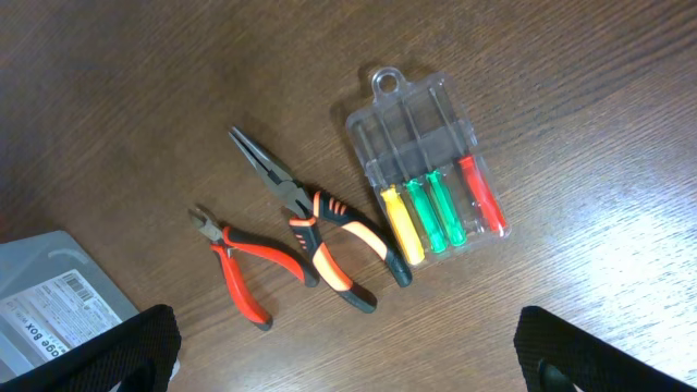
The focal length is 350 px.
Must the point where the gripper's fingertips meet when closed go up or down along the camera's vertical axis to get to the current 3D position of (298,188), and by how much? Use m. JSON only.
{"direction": "up", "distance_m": 0.039}

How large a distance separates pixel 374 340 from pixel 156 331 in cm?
22.4

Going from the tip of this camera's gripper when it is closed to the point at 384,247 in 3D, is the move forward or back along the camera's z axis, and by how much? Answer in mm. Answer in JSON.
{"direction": "forward", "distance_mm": 151}

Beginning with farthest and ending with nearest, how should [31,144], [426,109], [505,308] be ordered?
1. [31,144]
2. [505,308]
3. [426,109]

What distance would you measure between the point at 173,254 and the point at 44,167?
0.136m

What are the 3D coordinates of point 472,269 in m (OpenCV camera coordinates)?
(0.091, 0.054, 0.254)

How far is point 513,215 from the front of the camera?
0.790 feet

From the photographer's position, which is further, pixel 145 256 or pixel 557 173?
pixel 145 256

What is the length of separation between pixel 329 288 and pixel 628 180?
0.217 metres

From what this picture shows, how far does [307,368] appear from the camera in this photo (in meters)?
0.298

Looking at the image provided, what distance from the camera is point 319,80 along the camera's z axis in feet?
0.800

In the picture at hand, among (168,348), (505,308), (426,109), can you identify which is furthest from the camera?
(505,308)

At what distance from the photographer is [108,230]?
0.304 metres

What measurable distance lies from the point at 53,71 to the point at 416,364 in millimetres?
371

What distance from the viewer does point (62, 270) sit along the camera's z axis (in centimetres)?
28.6

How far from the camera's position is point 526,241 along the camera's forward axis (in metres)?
0.243

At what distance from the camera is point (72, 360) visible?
0.208 feet

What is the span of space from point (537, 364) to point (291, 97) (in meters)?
0.216

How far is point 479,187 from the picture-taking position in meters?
0.231

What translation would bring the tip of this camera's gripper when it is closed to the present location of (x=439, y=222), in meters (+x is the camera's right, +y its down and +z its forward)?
(0.064, -0.016, 0.146)

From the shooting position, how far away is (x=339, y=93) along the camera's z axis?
24.3 centimetres

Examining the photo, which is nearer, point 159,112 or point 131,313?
point 159,112

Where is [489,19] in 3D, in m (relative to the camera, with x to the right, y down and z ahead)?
(0.089, -0.109, 0.217)

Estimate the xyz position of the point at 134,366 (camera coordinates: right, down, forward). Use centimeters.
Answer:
(-4.6, 3.8, 7.7)

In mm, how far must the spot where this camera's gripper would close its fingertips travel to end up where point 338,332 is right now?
205

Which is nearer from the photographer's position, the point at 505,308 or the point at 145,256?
the point at 505,308

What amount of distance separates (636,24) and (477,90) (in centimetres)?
9.4
